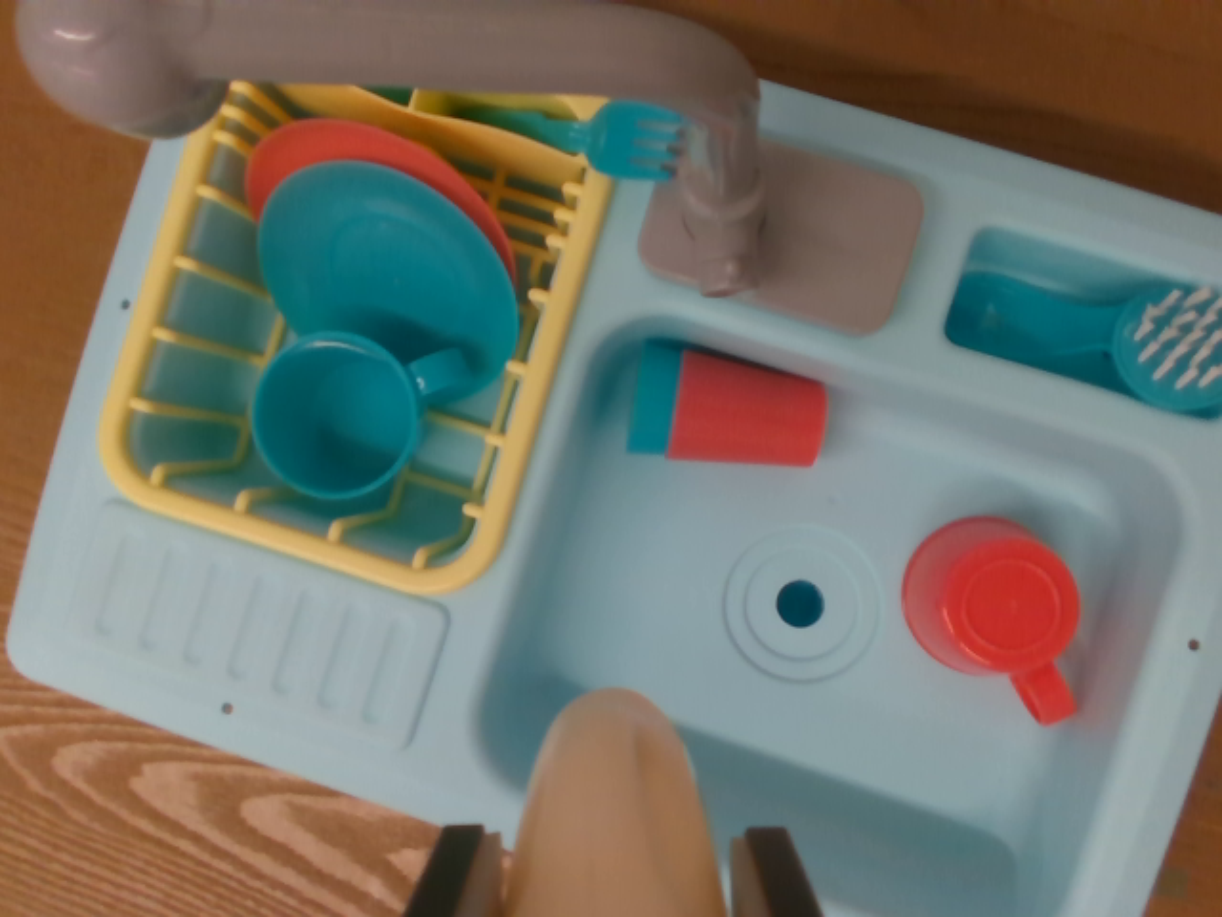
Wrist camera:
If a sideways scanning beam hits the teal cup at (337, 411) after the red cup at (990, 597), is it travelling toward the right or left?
left

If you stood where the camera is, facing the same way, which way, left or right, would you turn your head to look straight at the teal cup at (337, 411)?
left

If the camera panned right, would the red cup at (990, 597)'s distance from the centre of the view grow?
no

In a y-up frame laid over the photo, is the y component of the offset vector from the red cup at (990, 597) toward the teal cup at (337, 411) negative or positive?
positive

